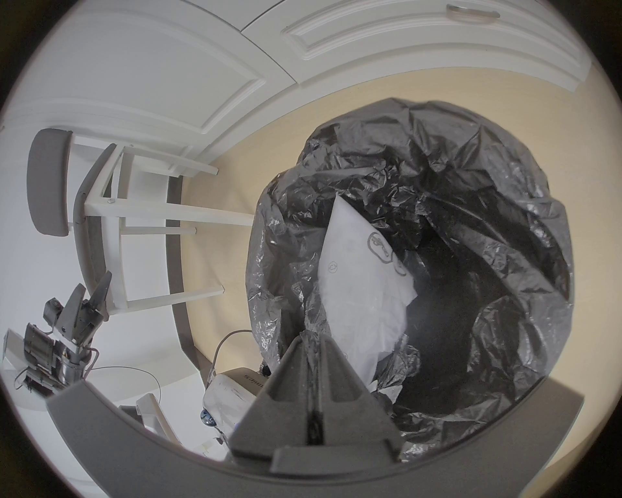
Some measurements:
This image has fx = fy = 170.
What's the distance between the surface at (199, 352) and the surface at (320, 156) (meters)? Roughly 1.270 meters.
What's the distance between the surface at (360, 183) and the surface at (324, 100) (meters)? Roughly 0.432 meters.
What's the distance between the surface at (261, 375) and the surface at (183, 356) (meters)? Roughly 0.997 meters.
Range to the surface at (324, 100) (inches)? It's about 13.8 inches away.
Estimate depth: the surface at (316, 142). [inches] Approximately 3.7 inches.
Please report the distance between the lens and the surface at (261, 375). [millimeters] Close to 262 millimeters.
